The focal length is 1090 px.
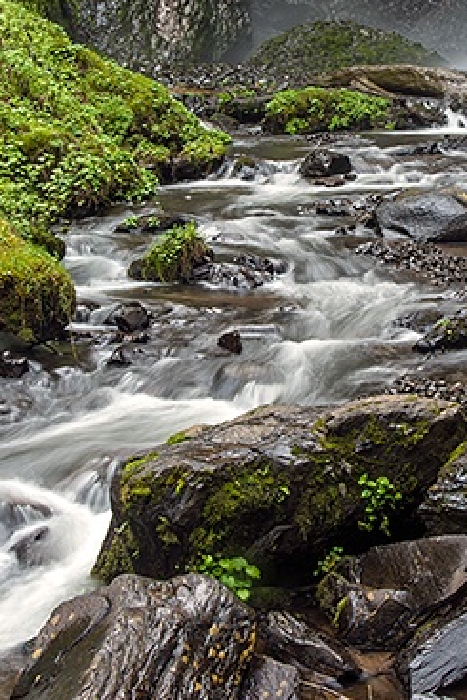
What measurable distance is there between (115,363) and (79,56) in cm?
799

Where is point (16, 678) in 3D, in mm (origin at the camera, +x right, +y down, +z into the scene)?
(-900, 1353, 4888)

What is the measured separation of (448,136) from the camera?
1662cm

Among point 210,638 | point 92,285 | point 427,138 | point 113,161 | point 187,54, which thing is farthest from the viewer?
point 187,54

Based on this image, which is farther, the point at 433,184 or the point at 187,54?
the point at 187,54

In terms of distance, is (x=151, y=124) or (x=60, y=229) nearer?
(x=60, y=229)

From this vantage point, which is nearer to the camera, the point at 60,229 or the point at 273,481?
the point at 273,481

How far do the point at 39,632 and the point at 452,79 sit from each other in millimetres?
18176

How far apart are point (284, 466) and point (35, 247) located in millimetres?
4512

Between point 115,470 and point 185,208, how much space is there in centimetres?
649

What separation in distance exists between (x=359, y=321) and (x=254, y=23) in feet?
73.3

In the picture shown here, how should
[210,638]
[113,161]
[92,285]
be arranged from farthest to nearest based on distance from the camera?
[113,161], [92,285], [210,638]

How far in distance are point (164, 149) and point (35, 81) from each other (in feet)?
7.08

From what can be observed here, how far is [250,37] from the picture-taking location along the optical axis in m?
26.4

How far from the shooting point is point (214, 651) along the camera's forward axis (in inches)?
175

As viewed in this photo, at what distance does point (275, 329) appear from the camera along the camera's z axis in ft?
28.2

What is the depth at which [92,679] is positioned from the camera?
4.22 meters

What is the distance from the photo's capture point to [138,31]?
77.3ft

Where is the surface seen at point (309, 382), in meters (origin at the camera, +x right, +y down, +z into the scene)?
(0.53, 0.22, 7.66)

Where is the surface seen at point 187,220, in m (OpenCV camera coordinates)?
(-0.50, -1.41, 11.87)

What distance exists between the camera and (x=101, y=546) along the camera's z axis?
5.76m

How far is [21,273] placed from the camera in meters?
8.24

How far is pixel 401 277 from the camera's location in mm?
9716
